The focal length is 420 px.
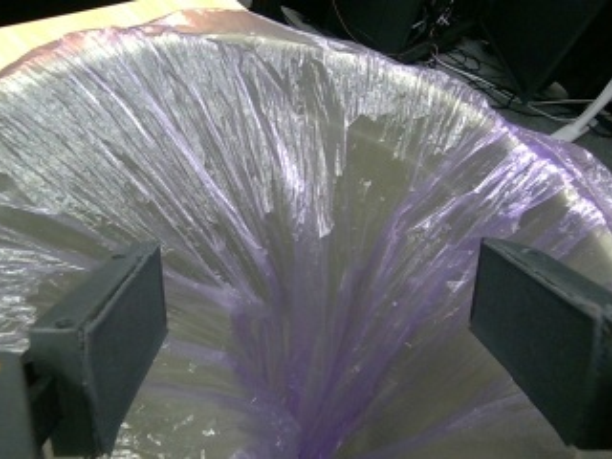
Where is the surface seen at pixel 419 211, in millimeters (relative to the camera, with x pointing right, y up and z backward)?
(44, 7, -164)

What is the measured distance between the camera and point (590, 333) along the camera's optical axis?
6.8 cm

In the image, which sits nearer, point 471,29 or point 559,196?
point 559,196

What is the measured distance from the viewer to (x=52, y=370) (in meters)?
0.057

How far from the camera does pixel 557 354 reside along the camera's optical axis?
0.075m

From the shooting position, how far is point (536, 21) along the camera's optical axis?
60.10 inches

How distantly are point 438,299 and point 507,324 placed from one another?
81 millimetres

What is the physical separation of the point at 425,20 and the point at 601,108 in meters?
0.730

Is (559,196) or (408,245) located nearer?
(559,196)

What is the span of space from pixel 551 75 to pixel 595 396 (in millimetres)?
1787

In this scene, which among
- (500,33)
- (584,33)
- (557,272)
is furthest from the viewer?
(500,33)

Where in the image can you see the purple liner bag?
(299, 249)

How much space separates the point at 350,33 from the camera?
64.02 inches

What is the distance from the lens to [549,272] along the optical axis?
8.3 centimetres

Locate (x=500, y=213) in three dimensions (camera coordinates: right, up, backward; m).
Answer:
(0.070, 0.006, -0.153)

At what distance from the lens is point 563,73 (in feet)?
5.320

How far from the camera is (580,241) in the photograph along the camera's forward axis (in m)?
0.138

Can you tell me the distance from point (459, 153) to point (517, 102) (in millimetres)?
1882
